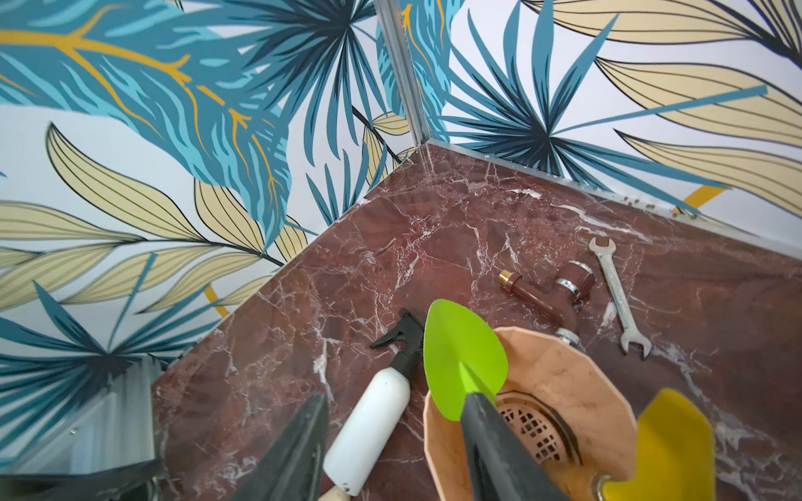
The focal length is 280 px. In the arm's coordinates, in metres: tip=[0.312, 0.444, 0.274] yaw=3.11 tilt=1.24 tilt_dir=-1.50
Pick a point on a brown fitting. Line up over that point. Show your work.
Brown fitting: at (541, 302)
Going straight down, the gripper lands at: (460, 475)
Gap right in the image ~ 0.113 m
Gap up in the image ~ 0.161 m
Image right, in the arm's axes = (cos(yaw), sin(yaw)) = (cos(3.11), sin(3.11)) = (-1.000, 0.032)
Image up, in the arm's axes = (-sin(yaw), cos(yaw)) = (-0.032, -1.000)
Move = gap right * image right + gap up * image up = 0.113 * (-1.000, 0.032) + 0.161 * (-0.032, -1.000) = (-0.118, -0.157) m
Goal = tip + move = (0.312, 0.444) + (-0.118, -0.157) = (0.194, 0.287) m
Distance to move = sqrt((-0.118)**2 + (-0.157)**2) = 0.196 m
Lined up before the move (within 0.02 m)? 0.196 >= 0.02, so no
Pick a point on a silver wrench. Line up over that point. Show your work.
Silver wrench: at (616, 295)
Going straight down, the gripper lands at: (460, 475)
Gap right in the image ~ 0.198 m
Gap up in the image ~ 0.163 m
Image right, in the arm's axes = (cos(yaw), sin(yaw)) = (cos(3.11), sin(3.11)) = (-1.000, 0.032)
Image up, in the arm's axes = (-sin(yaw), cos(yaw)) = (-0.032, -1.000)
Move = gap right * image right + gap up * image up = 0.198 * (-1.000, 0.032) + 0.163 * (-0.032, -1.000) = (-0.203, -0.157) m
Goal = tip + move = (0.312, 0.444) + (-0.203, -0.157) = (0.109, 0.287) m
Distance to move = sqrt((-0.203)**2 + (-0.157)**2) = 0.257 m
Lined up before the move (within 0.02 m)? 0.257 >= 0.02, so no
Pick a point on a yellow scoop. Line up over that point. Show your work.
Yellow scoop: at (668, 446)
Going straight down, the gripper lands at: (460, 475)
Gap right in the image ~ 0.102 m
Gap up in the image ~ -0.003 m
Image right, in the arm's axes = (cos(yaw), sin(yaw)) = (cos(3.11), sin(3.11)) = (-1.000, 0.032)
Image up, in the arm's axes = (-sin(yaw), cos(yaw)) = (-0.032, -1.000)
Move = gap right * image right + gap up * image up = 0.102 * (-1.000, 0.032) + (-0.003) * (-0.032, -1.000) = (-0.102, 0.006) m
Goal = tip + move = (0.312, 0.444) + (-0.102, 0.006) = (0.210, 0.450) m
Distance to move = sqrt((-0.102)**2 + 0.006**2) = 0.102 m
Lined up before the move (within 0.02 m)? 0.102 >= 0.02, so no
